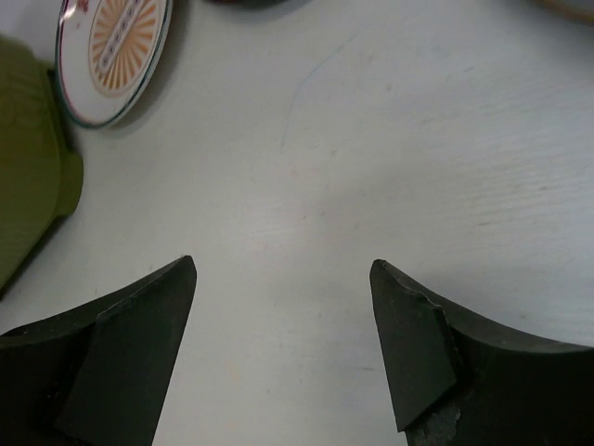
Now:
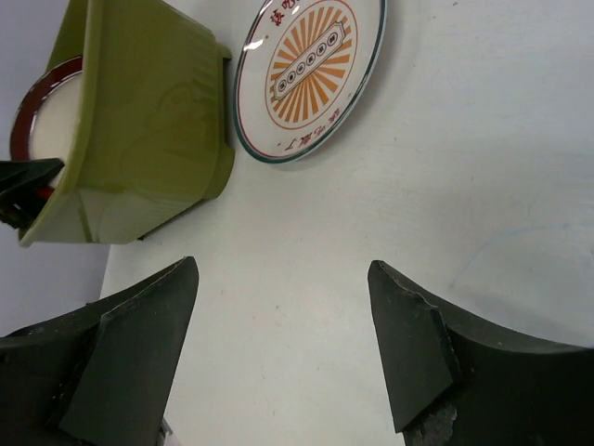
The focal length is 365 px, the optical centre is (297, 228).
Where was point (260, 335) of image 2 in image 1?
hidden
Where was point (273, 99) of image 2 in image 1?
[100, 77]
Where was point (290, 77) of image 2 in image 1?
[110, 51]
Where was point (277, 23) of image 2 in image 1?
[85, 9]
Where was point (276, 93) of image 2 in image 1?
[101, 70]
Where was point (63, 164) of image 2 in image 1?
out of view
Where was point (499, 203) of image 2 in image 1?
[303, 52]
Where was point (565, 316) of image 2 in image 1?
[375, 104]
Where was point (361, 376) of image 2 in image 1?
[248, 271]
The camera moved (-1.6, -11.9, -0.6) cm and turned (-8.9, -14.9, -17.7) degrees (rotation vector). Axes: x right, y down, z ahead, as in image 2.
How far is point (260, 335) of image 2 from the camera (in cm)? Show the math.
Match in image 1: hidden, so can't triangulate
Estimated depth ≈ 35.6 cm
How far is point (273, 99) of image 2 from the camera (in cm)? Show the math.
Match in image 1: (100, 77)
Lens distortion: small
Without the rotation = (100, 77) rotated by (8.9, 14.9, 17.7) degrees = (259, -18)
Disparity in y = -18 − 99 = -117 px
Pixels from centre = -18 − 228 = -246 px
Depth = (focal length × move down − pixels from centre × move ahead) ÷ disparity = (365 × (-11.9) − (-246) × (-0.6)) ÷ (-117) = (-4343.5 − 147.6) ÷ (-117) = -4491.1 ÷ (-117) = 38.4 cm
